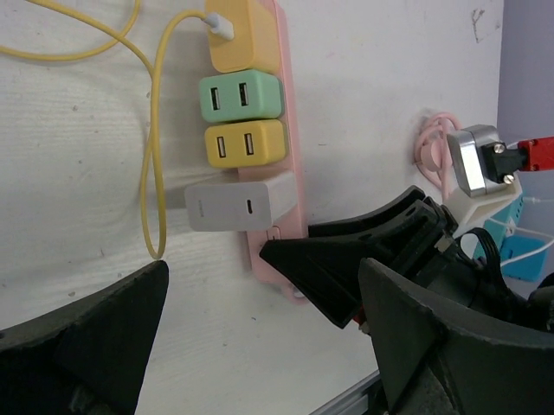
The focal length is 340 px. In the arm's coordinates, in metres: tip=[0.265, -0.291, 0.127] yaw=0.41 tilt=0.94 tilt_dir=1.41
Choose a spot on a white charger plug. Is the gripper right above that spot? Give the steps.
White charger plug: pixel (222, 203)
Spot straight below the gripper: (172, 231)
Error right in the picture ≈ 0.009 m
Error up in the picture ≈ 0.023 m
Picture right, in the arm's axes = (cos(yaw), sin(yaw)) = (cos(0.41), sin(0.41)) = (0.917, 0.399)
Picture up, in the arm's axes = (-sin(yaw), cos(yaw)) = (-0.399, 0.917)
Move = error right * picture right + error up * picture up = 0.009 * (0.917, 0.399) + 0.023 * (-0.399, 0.917) = (-0.001, 0.025) m
Target = tip + move = (0.265, -0.291) + (-0.001, 0.025) = (0.264, -0.266) m
Distance to move = sqrt((-0.001)^2 + 0.025^2) = 0.025 m
Lined up (within 0.02 m)? 0.025 >= 0.02, so no
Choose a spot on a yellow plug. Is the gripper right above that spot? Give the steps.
Yellow plug: pixel (253, 143)
Spot straight below the gripper: (172, 231)
Error right in the picture ≈ 0.024 m
Error up in the picture ≈ 0.058 m
Picture right, in the arm's axes = (cos(yaw), sin(yaw)) = (cos(0.41), sin(0.41)) = (0.917, 0.399)
Picture up, in the arm's axes = (-sin(yaw), cos(yaw)) = (-0.399, 0.917)
Move = error right * picture right + error up * picture up = 0.024 * (0.917, 0.399) + 0.058 * (-0.399, 0.917) = (-0.001, 0.063) m
Target = tip + move = (0.265, -0.291) + (-0.001, 0.063) = (0.264, -0.228) m
Distance to move = sqrt((-0.001)^2 + 0.063^2) = 0.063 m
Lined up (within 0.02 m)? 0.063 >= 0.02, so no
